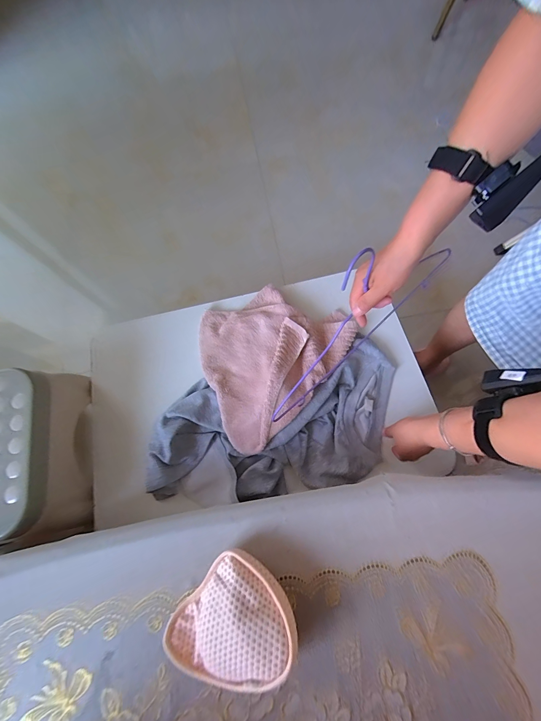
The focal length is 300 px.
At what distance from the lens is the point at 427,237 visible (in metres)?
0.347

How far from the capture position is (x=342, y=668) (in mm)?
323

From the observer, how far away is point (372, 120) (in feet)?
5.480

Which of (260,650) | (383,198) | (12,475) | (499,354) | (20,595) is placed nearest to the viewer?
(260,650)

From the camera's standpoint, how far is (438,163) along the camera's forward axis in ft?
1.072

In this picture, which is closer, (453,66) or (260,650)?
(260,650)

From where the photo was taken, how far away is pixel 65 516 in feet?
1.728

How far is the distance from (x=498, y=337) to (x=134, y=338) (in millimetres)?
797

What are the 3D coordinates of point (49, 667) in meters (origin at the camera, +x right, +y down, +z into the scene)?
(-0.244, 0.340, 0.329)

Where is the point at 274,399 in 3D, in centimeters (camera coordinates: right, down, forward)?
(0.7, 7.2, 54.7)

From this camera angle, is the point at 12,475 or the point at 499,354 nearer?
the point at 12,475

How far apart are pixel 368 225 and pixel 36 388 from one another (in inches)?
62.77

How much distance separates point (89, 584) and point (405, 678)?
0.371m

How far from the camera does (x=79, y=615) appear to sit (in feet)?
1.135

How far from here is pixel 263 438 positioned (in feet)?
1.776

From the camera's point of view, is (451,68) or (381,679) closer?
(381,679)

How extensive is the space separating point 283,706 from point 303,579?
0.381 feet

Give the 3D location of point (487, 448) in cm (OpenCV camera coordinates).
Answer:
(24.1, 9.8, 33.0)

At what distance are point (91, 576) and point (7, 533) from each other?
202 mm

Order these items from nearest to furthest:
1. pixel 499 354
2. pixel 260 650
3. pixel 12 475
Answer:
pixel 260 650
pixel 12 475
pixel 499 354

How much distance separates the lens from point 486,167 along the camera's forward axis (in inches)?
11.85

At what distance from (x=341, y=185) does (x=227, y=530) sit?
66.52 inches

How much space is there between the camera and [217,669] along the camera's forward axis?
0.301m
